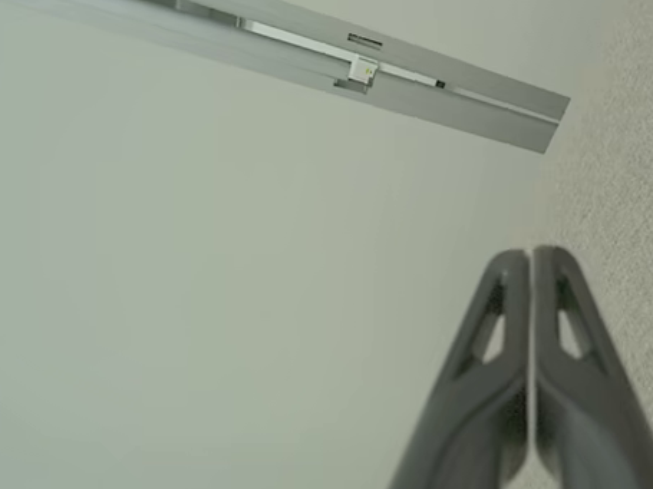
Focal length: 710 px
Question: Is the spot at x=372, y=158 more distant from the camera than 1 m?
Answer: No.

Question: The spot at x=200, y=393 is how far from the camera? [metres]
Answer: 1.057

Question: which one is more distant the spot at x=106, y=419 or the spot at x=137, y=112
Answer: spot at x=106, y=419

